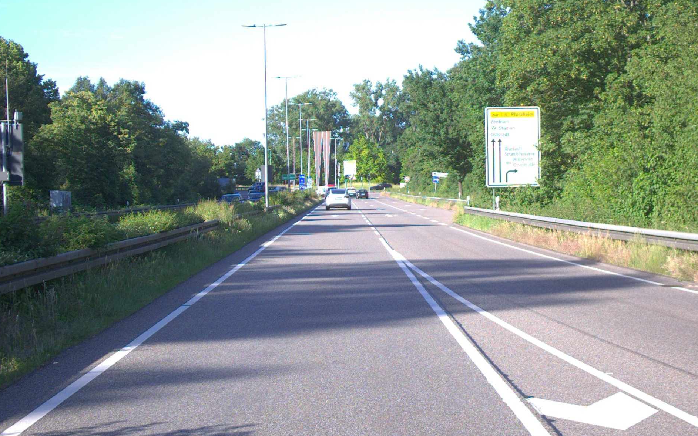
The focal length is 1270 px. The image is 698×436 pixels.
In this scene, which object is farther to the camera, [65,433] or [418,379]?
[418,379]

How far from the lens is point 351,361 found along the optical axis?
1184 cm

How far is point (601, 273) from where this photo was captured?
24762 mm

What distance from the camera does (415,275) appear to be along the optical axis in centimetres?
2388

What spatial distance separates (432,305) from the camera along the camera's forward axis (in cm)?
1774

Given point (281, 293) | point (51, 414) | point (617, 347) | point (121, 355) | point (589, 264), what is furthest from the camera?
point (589, 264)

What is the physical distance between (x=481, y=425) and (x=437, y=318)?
710 cm

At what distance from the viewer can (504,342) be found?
13.5 metres

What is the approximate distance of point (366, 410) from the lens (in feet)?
30.1

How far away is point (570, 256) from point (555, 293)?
1080 cm

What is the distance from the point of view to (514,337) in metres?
13.9

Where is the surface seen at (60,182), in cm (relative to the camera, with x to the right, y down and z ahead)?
(-1771, -219, 7769)

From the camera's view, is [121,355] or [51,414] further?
[121,355]

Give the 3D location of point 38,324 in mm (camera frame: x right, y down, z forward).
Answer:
(-3298, 1125, 13464)

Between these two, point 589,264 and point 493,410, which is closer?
point 493,410

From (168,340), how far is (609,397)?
5.26 metres

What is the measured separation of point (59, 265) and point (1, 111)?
48.6 m

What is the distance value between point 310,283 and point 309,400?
1231 centimetres

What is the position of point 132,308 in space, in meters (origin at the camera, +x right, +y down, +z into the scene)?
(-2.76, 1.15, 16.18)

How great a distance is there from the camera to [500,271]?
24852 millimetres

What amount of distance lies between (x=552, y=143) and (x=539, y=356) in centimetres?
3931

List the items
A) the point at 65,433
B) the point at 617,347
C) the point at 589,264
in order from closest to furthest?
1. the point at 65,433
2. the point at 617,347
3. the point at 589,264

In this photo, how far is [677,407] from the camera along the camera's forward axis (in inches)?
373
